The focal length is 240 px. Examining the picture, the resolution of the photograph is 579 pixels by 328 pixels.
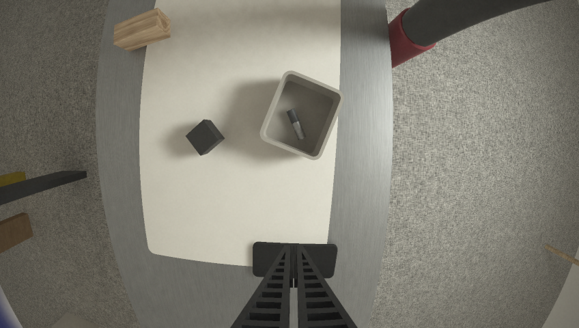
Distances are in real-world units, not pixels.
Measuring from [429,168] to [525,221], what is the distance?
4.549ft

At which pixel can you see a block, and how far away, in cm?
(142, 30), 30.6 cm

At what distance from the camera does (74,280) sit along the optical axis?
131.9 centimetres

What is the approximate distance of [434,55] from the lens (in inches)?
46.32

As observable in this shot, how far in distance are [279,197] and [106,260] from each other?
1695 mm

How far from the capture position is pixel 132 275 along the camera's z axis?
428 millimetres

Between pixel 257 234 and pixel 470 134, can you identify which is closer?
pixel 257 234

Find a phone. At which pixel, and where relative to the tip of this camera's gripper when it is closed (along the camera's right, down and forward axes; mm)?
[315,251], offset (46, 110, 287)

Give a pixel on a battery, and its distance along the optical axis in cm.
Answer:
(296, 124), 37.7 cm

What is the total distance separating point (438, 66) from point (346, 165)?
4.148 feet

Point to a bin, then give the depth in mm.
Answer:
(310, 111), 389 mm

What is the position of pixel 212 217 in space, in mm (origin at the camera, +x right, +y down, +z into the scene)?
(-140, 96, 412)

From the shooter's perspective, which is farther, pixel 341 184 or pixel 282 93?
pixel 341 184

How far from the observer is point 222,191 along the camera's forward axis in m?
0.406

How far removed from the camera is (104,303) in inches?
53.18

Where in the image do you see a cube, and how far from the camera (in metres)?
(205, 137), 0.352 metres

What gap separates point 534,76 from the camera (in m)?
1.205

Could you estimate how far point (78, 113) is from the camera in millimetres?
1145

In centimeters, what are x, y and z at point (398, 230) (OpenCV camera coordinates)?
(65.8, 40.2, 131.8)

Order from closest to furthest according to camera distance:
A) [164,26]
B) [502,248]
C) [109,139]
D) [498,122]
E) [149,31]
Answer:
[149,31] < [164,26] < [109,139] < [498,122] < [502,248]

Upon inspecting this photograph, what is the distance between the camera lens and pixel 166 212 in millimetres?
408

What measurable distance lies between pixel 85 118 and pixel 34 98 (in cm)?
75.3
